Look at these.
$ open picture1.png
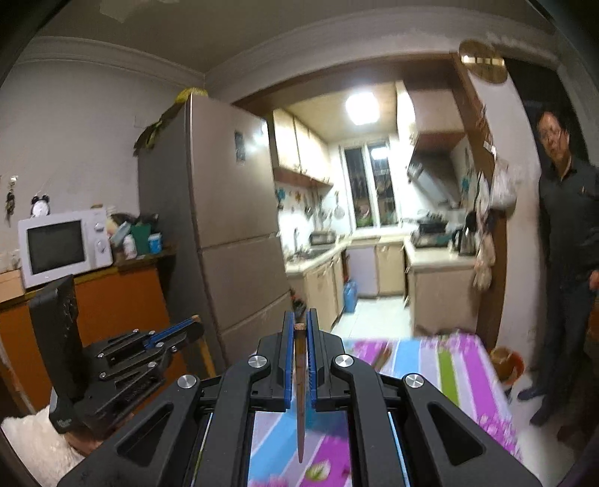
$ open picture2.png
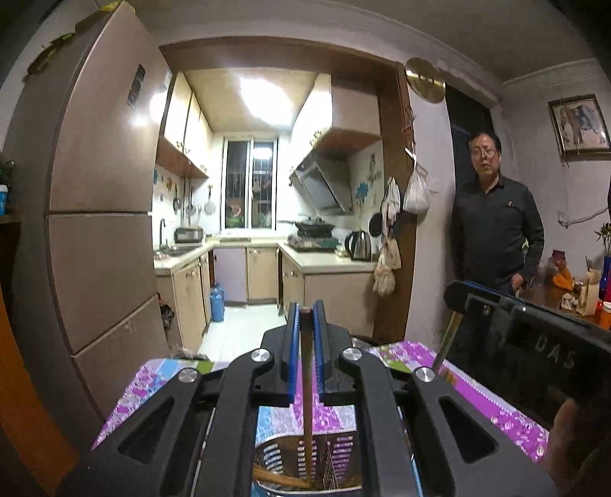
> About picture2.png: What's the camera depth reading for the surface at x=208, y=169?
The surface at x=208, y=169 sits about 279.5 cm away.
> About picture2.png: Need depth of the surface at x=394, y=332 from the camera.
136.7 cm.
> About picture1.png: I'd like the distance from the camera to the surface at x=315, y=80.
Around 119.0 cm.
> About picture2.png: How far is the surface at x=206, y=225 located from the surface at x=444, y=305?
approx 290.9 cm
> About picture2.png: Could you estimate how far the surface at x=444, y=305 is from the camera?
Looks like 135.8 cm.
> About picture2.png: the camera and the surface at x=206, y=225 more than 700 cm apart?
no
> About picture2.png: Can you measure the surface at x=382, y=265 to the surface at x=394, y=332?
roughly 44.9 cm
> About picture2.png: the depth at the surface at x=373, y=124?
138.0 cm or so.
